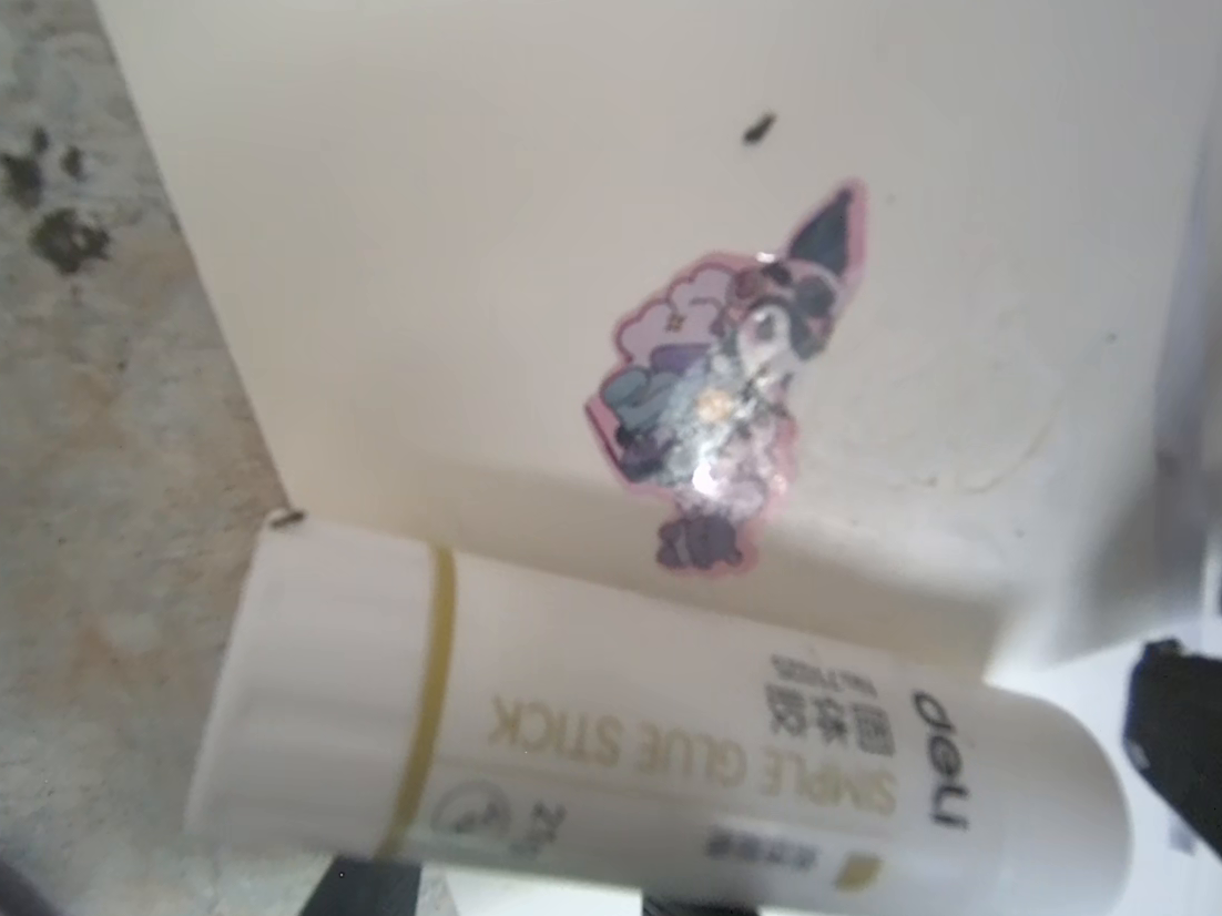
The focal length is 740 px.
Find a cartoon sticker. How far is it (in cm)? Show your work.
Position in the image: (726, 390)
Endpoints: (617, 329), (792, 386)
Apparent size = sqrt((792 - 617)**2 + (386 - 329)**2) = 184 px
True size ~ 2.0 cm
Distance = focal length * true size / apparent size = 740 * 2.0 / 184 = 8.0 cm
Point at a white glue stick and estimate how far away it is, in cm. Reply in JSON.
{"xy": [654, 734], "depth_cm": 6.2}
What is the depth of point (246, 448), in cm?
7.6
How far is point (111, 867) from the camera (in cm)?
9.2
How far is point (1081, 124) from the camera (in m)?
0.07
